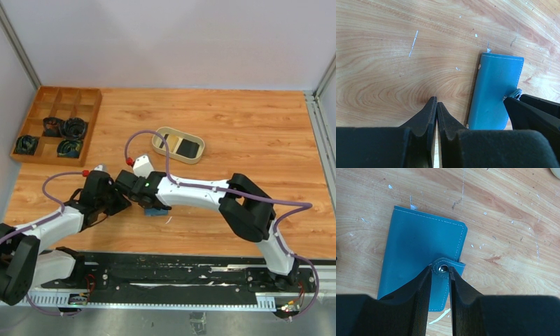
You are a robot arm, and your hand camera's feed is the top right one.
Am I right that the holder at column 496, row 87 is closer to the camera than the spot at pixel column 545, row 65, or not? Yes.
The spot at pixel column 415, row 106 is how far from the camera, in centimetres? 14.1 centimetres.
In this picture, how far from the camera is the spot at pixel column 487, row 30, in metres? 0.167 metres.
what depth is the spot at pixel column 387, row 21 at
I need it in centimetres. 10.6 centimetres.
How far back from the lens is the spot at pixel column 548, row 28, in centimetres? 24.3 centimetres.
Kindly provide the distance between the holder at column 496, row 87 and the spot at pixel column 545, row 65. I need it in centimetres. 15.0 centimetres.
